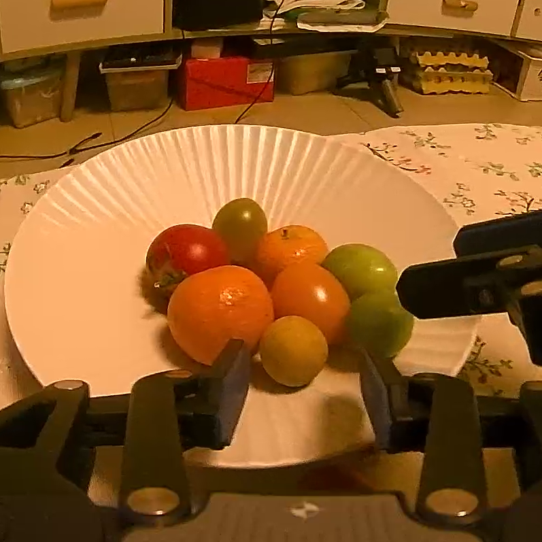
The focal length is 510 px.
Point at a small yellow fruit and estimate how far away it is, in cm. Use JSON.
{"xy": [293, 349], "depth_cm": 18.1}
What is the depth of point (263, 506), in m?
0.06
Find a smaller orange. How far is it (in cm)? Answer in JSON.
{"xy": [293, 248], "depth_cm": 23.2}
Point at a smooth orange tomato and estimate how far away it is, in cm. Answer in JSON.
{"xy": [313, 298], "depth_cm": 20.4}
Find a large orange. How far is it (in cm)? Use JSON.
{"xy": [219, 311], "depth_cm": 18.7}
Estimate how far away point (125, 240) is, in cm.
24.7
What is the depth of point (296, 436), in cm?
15.8
